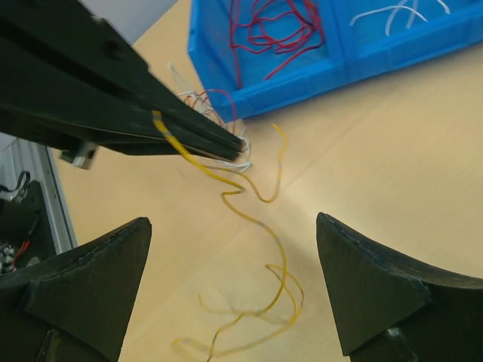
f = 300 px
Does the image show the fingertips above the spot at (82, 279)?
Yes
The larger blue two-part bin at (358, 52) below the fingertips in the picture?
No
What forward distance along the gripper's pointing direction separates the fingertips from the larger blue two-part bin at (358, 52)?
202 mm
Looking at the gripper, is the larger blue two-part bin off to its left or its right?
Right
